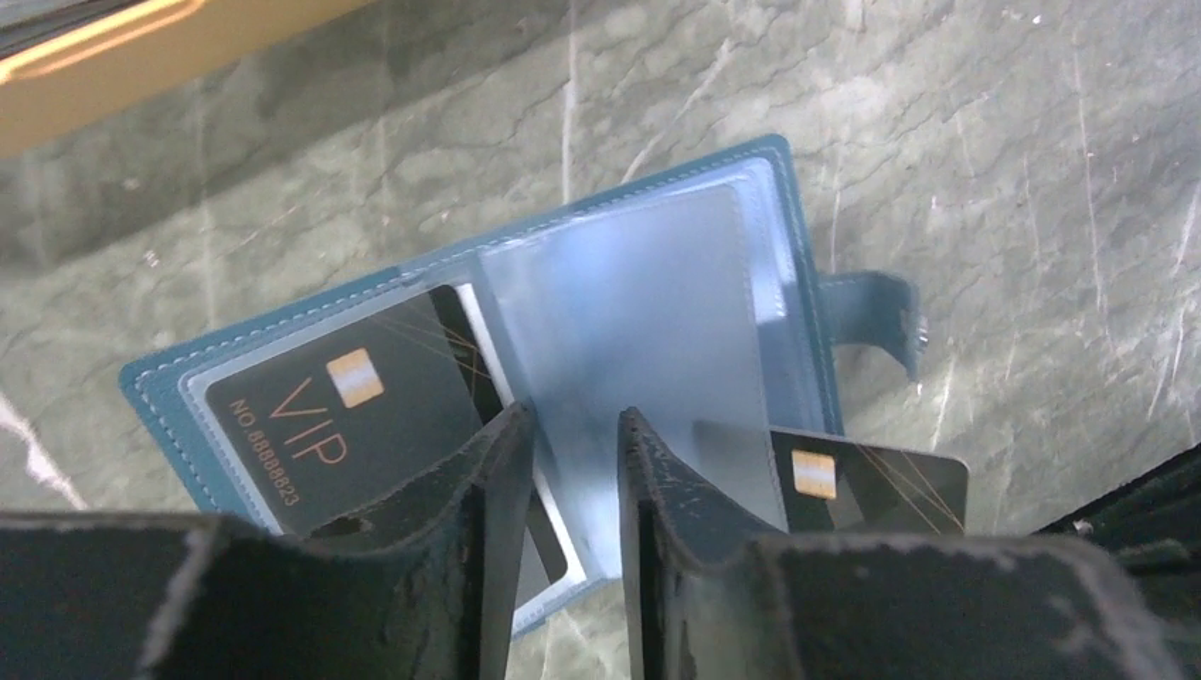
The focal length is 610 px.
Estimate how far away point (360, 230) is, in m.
0.135
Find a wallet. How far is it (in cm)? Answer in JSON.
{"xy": [647, 301], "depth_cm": 14.8}
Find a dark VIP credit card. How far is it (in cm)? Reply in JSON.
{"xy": [343, 414], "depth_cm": 13.8}
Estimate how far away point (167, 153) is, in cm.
12.1
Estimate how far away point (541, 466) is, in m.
0.154
